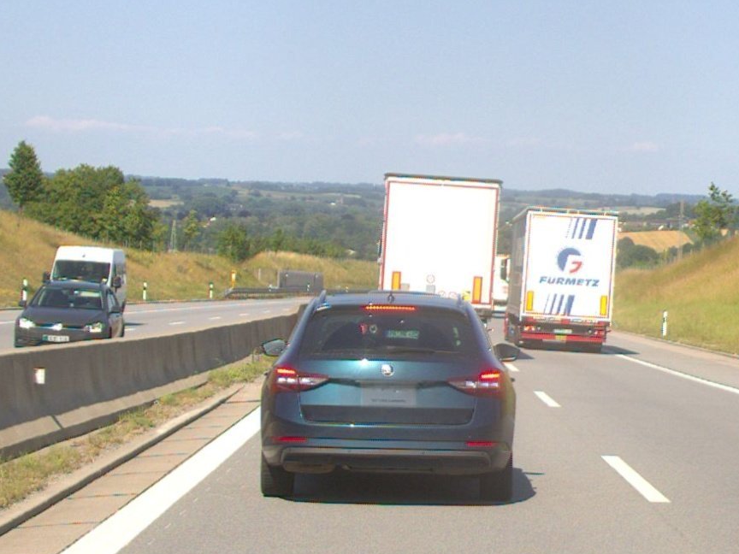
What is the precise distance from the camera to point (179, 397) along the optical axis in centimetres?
3481

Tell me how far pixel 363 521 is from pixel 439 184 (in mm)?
45345

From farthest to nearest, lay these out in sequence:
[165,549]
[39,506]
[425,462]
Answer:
[39,506]
[425,462]
[165,549]

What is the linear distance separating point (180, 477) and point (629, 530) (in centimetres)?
557

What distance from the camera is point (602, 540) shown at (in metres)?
18.0

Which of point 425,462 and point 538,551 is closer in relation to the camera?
point 538,551

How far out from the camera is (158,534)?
17664 millimetres

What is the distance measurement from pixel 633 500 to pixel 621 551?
429 cm

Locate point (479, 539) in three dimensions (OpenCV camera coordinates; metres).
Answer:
(0.67, 1.60, 17.95)

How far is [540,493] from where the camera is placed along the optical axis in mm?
21808

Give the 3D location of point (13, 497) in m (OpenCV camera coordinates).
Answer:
(-2.35, 1.44, 19.36)

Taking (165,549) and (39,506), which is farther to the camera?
(39,506)

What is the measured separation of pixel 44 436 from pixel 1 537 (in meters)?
7.09

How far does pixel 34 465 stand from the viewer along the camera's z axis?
74.2ft

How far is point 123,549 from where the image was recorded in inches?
665

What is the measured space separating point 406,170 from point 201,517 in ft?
147

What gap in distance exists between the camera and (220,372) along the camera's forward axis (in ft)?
134

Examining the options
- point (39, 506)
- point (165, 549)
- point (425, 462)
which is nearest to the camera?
point (165, 549)

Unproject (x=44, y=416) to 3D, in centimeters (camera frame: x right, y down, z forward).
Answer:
(-279, 119, 2527)

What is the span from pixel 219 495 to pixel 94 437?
6.37 metres

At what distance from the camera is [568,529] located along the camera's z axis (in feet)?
61.2

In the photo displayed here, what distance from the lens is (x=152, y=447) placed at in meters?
26.7
